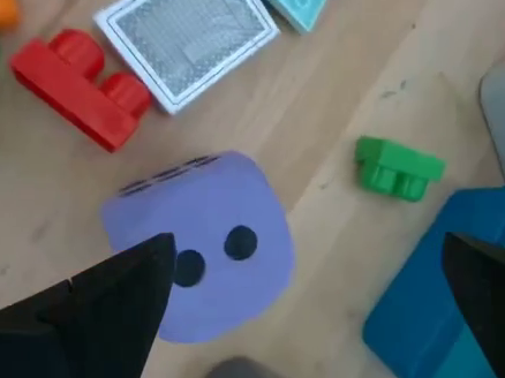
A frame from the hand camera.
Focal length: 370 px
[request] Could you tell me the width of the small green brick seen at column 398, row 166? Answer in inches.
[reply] Looks like 1.5in.
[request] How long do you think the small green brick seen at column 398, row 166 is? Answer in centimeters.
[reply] I'd say 6.8cm.
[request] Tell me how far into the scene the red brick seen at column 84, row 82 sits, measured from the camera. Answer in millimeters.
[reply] Close to 188mm.
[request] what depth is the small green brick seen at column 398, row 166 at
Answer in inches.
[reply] The depth is 10.8in.
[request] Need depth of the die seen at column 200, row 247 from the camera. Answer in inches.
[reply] It's roughly 6.7in from the lens.
